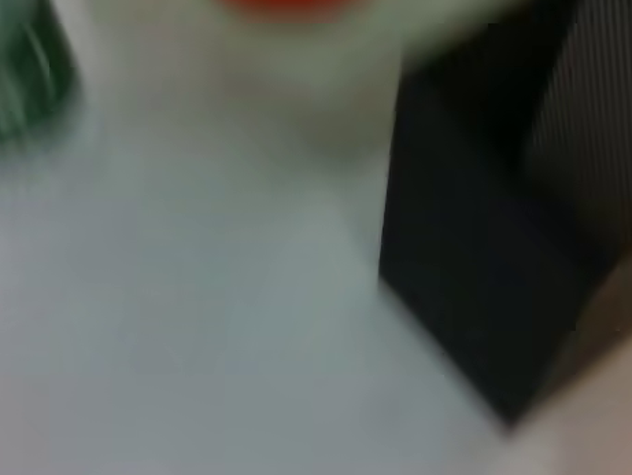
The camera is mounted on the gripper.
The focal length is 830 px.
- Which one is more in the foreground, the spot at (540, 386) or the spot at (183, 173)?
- The spot at (540, 386)
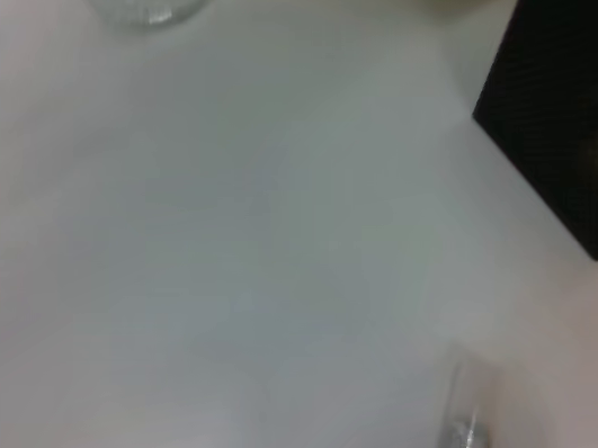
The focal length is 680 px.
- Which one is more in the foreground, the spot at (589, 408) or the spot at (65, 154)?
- The spot at (589, 408)
